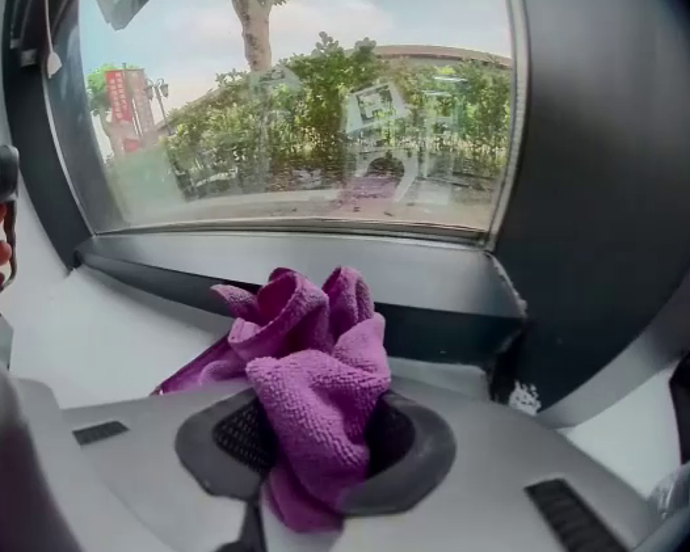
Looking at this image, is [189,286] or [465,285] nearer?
[465,285]

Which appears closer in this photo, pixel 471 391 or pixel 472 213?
pixel 471 391

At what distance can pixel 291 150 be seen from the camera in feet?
0.476

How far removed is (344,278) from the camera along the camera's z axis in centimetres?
10.2

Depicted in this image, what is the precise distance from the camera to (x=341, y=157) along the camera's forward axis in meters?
0.142

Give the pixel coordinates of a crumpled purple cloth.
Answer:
(319, 373)

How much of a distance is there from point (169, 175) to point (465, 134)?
1.043 feet

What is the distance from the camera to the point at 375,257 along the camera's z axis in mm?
135

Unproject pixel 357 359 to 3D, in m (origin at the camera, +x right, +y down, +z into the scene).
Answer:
(0.006, 0.035, 0.079)

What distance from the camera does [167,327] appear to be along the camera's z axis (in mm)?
150

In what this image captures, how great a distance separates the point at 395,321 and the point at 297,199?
13.5 cm

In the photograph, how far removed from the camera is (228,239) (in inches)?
6.72

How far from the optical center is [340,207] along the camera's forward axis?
16.7 centimetres

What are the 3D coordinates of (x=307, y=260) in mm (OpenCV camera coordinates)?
(-26, -11, 134)

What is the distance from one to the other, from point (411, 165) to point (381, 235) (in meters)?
0.058

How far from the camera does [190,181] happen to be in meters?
0.181

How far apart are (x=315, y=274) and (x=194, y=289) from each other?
110 mm

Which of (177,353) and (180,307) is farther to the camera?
(180,307)
